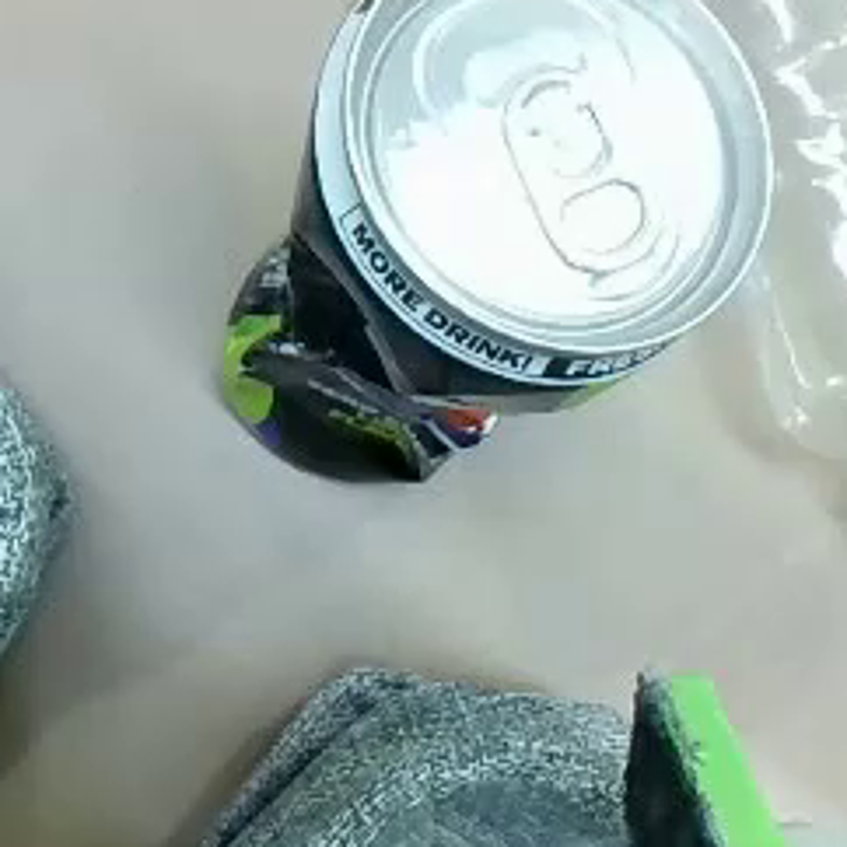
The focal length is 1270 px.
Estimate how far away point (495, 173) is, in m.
0.14
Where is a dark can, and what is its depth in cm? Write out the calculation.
Position in the image: (537, 187)
Edges: (308, 147), (718, 300)
Apparent size = sqrt((718 - 308)^2 + (300 - 147)^2) = 438 px
True size: about 5.2 cm
Depth = focal length * true size / apparent size = 1270 * 5.2 / 438 = 15.1 cm
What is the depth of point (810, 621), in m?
0.28
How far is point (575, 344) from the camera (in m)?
0.14
